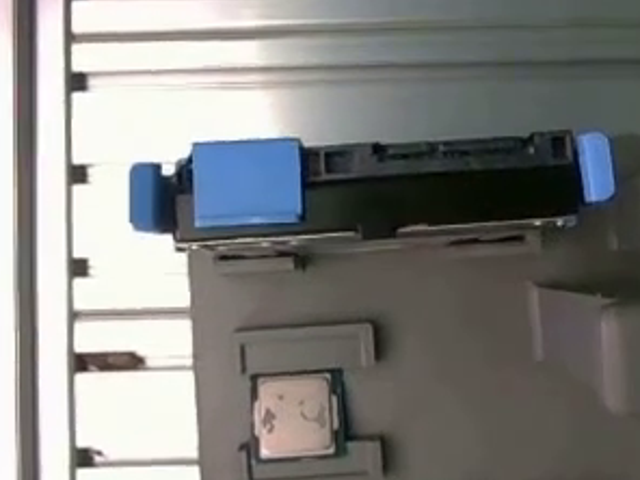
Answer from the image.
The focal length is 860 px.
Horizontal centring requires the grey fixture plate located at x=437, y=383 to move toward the left.
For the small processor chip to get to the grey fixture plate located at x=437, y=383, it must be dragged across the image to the right.
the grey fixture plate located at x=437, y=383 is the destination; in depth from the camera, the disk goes farther
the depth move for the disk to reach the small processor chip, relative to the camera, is farther
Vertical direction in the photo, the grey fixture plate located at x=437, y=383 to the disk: up.
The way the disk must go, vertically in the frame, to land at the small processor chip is down.
